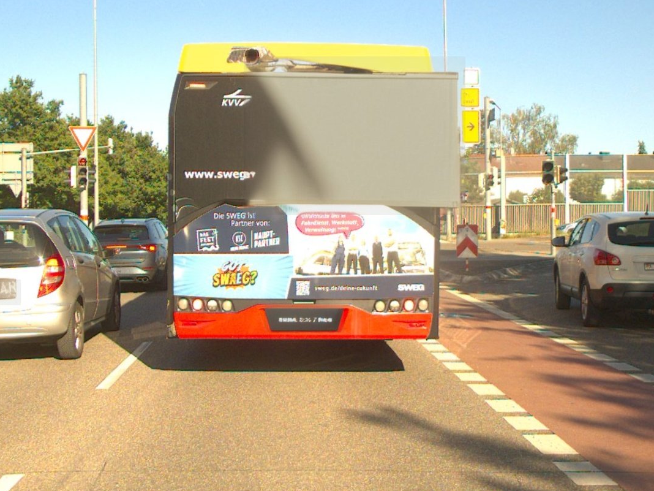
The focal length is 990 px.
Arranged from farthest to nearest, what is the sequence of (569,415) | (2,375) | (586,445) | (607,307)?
(607,307), (2,375), (569,415), (586,445)

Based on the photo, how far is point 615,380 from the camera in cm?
934

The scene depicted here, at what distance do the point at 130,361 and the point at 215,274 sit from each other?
197cm

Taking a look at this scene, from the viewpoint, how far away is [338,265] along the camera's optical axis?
9.07 metres

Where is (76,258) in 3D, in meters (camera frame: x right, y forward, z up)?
(-2.73, 10.77, -0.14)

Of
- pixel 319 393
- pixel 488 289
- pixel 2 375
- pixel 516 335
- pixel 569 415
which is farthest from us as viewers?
pixel 488 289

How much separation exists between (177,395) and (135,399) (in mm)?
367

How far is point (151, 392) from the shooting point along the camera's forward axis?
8.46 meters

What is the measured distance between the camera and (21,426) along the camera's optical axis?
289 inches

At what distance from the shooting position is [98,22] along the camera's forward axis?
3258 centimetres

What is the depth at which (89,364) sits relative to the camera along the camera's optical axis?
1024cm

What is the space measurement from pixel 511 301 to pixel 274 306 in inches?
378

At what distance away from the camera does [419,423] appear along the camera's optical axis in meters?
7.45

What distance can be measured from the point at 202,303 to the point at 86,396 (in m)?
1.34

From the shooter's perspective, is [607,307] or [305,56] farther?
[607,307]

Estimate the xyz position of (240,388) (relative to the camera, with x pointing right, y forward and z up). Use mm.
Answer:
(-758, 8753, -1200)

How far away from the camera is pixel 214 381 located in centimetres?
917

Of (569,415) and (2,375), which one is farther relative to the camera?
(2,375)

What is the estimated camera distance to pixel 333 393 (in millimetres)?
8580

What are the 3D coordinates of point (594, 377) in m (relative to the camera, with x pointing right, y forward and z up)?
(2.58, 9.61, -1.21)

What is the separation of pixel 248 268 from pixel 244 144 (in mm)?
1080

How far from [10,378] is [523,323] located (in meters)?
7.56

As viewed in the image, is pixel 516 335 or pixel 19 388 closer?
pixel 19 388
